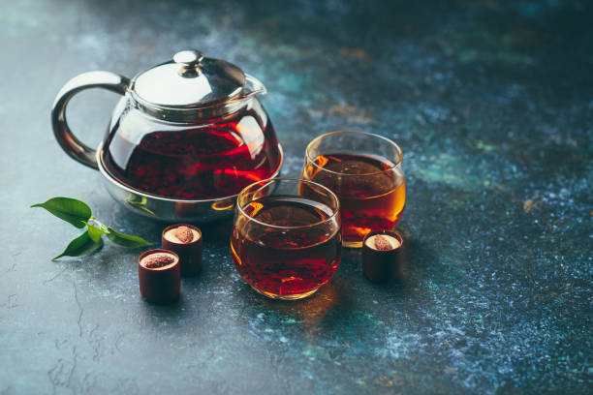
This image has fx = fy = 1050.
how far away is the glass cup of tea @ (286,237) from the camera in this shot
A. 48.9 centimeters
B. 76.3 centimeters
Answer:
B. 76.3 centimeters
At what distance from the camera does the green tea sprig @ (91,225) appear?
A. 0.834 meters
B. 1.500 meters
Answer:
A. 0.834 meters
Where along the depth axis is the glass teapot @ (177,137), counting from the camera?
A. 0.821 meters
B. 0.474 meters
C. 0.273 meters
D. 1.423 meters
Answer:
A. 0.821 meters
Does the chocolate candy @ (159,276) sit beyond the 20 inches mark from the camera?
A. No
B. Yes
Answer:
B. Yes
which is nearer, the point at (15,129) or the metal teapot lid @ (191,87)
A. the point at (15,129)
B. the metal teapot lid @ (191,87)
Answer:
B. the metal teapot lid @ (191,87)
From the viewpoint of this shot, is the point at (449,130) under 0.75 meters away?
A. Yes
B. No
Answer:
B. No
